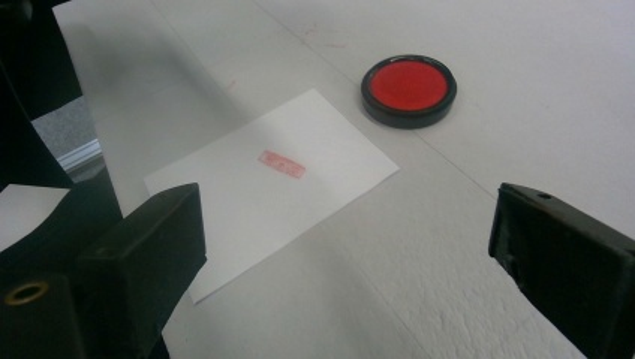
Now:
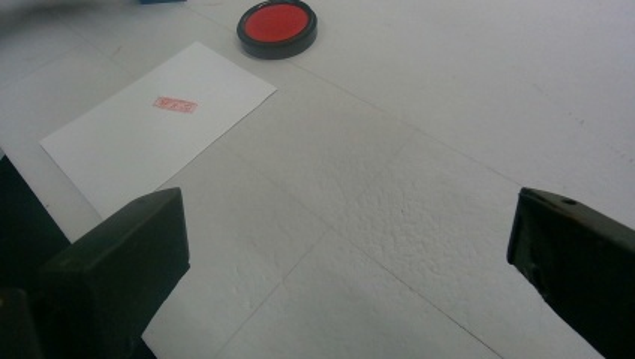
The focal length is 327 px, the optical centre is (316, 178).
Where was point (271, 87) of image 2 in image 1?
[393, 165]
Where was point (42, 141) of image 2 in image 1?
[146, 177]
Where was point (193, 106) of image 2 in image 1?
[301, 171]
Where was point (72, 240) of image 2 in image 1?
hidden
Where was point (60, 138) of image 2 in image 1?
[163, 178]
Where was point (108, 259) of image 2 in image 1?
on the gripper
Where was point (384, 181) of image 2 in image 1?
[528, 338]
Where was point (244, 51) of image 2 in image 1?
[366, 111]
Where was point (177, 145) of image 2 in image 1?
[278, 217]
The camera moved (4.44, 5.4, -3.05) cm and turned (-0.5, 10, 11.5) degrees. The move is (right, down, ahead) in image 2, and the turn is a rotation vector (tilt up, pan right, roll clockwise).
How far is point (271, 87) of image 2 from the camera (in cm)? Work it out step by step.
In image 1: (393, 165)
Lens distortion: small
Without the rotation = (393, 165) rotated by (0.5, -10, -11.5) degrees = (331, 153)
Parallax in y = 153 - 87 = 66 px
Pixels from centre = 153 - 178 = -25 px
Depth = (focal length · move down - pixels from centre · move ahead) / parallax = (327 · 5.4 - (-25) · (-3.05)) / 66 = (1765.8 - 76.25) / 66 = 1689.55 / 66 = 25.6 cm
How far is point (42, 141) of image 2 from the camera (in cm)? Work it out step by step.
In image 1: (146, 177)
Lens distortion: small
Without the rotation = (146, 177) rotated by (0.5, -10, -11.5) degrees = (69, 218)
Parallax in y = 218 - 141 = 77 px
Pixels from centre = 218 - 178 = 40 px
Depth = (focal length · move down - pixels from centre · move ahead) / parallax = (327 · 5.4 - 40 · (-3.05)) / 77 = (1765.8 - (-122)) / 77 = 1887.8 / 77 = 24.5 cm
